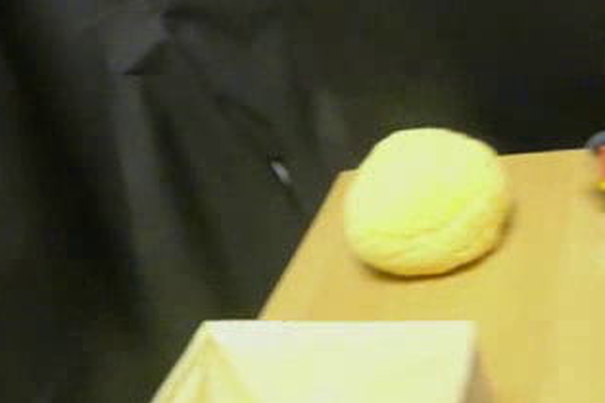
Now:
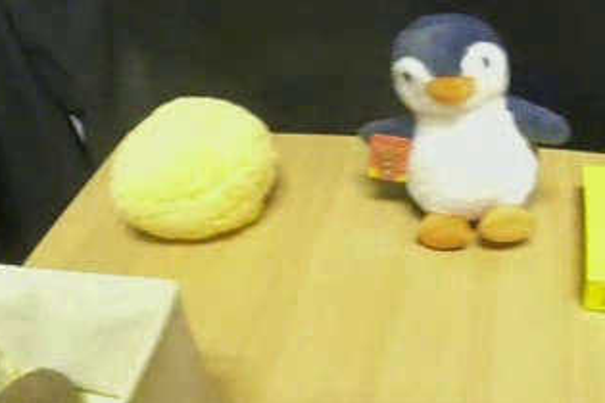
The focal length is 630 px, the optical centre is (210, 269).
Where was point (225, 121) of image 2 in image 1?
[453, 150]
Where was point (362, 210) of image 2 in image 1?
[598, 224]
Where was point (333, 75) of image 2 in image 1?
[535, 91]
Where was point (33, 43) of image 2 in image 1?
[225, 92]
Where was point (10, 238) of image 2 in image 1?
[229, 293]
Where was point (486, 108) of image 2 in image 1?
out of view
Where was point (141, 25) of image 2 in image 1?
[327, 63]
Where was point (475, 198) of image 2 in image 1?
out of view
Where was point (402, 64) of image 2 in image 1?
out of view
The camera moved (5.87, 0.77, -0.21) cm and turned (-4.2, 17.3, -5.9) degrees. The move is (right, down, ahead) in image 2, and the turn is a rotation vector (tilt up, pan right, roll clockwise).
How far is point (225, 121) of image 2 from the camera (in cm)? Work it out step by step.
Match in image 1: (453, 150)
Lens distortion: too large to triangulate
Estimated depth ≈ 60.4 cm
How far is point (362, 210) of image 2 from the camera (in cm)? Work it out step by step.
Match in image 1: (598, 224)
Lens distortion: too large to triangulate
Estimated depth ≈ 61.4 cm
